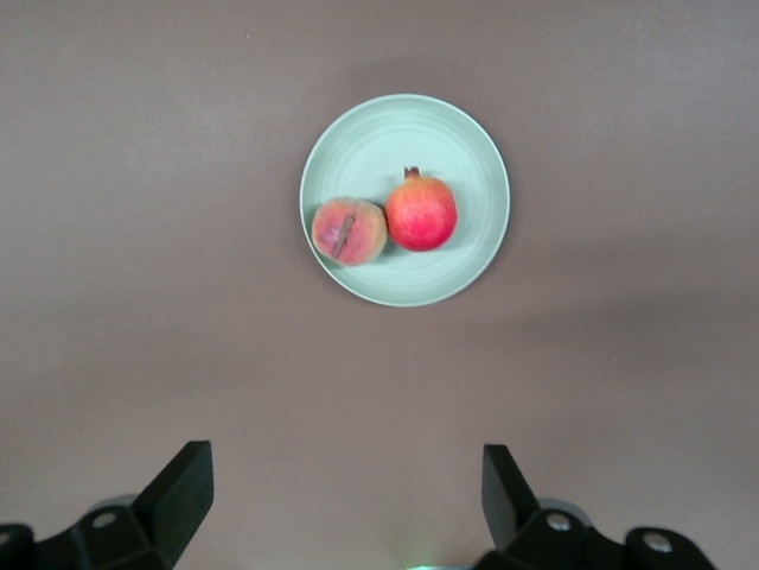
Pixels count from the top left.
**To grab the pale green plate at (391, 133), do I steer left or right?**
right

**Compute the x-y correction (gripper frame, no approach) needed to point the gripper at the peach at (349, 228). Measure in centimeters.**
left: 1.8; up: 8.3

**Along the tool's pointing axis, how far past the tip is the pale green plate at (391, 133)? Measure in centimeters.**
35.5

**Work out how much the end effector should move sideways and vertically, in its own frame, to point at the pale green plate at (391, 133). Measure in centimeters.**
right: 2.4; up: 18.5

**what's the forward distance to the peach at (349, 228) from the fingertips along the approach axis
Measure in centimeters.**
28.8

